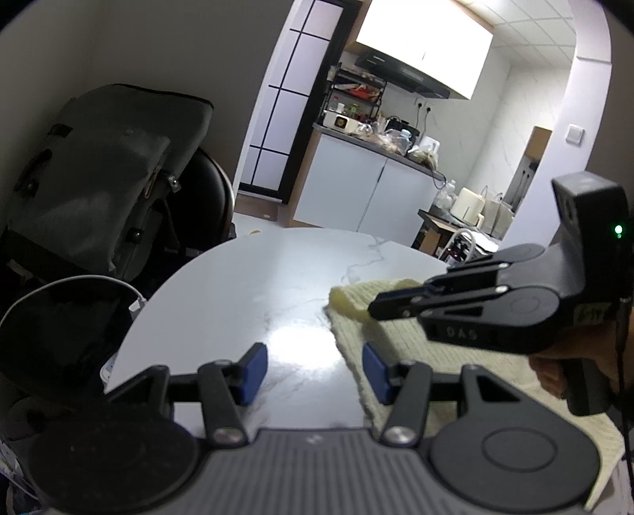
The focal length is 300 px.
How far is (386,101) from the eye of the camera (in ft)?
6.73

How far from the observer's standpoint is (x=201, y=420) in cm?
12.8

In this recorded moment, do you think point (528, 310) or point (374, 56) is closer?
point (528, 310)

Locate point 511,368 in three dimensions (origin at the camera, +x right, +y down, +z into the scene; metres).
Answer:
(0.216, 0.097, 0.256)

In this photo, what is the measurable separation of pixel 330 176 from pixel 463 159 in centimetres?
146.1

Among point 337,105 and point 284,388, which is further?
point 337,105

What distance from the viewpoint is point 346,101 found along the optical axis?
1.97 metres

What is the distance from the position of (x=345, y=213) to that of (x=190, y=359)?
203.9 centimetres

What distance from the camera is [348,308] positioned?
9.49 inches

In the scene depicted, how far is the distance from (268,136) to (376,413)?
2.44 m

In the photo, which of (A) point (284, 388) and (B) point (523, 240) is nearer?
(A) point (284, 388)

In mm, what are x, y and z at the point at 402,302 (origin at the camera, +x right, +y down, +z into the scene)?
(63, 16, 202)

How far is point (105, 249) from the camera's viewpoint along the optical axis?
391 millimetres

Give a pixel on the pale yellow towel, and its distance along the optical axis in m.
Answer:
[447, 356], 0.238 m

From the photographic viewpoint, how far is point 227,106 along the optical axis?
1.905 feet

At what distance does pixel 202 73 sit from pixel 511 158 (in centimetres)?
249.6

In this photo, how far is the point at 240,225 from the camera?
196.3cm

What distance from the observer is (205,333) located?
0.18 metres
